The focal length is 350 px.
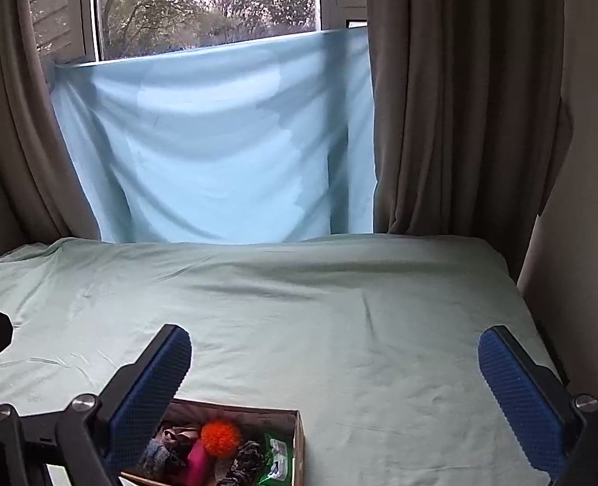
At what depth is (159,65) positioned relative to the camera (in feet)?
3.032

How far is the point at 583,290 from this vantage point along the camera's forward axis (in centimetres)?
62.2

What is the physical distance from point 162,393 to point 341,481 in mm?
498

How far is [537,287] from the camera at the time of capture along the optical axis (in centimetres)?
84.6

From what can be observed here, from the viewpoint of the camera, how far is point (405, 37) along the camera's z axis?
0.652 meters

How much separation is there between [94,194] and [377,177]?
105.9 cm

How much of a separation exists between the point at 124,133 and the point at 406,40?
3.126 ft

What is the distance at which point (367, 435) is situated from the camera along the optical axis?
0.512 meters

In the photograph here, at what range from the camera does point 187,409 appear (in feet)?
1.693

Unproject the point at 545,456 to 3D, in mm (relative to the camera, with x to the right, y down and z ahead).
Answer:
(61, 56, 58)

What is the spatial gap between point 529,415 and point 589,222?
815mm

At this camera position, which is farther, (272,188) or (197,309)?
(272,188)

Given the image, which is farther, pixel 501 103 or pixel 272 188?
pixel 272 188

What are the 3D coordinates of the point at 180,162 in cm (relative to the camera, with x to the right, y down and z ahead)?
(-40.4, -26.7, 109.5)

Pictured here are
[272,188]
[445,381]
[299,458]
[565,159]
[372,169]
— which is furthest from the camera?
[272,188]

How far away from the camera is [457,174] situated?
2.834 feet

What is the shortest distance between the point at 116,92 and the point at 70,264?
0.600 m

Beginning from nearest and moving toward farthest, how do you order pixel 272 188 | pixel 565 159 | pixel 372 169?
pixel 565 159
pixel 372 169
pixel 272 188

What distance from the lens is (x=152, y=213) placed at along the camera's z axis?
1.239m

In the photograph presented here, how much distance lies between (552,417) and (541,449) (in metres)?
0.011

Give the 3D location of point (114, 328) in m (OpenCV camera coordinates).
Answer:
(-0.471, 0.218, 0.766)

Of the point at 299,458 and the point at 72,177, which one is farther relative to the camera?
the point at 72,177

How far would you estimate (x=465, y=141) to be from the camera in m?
0.805
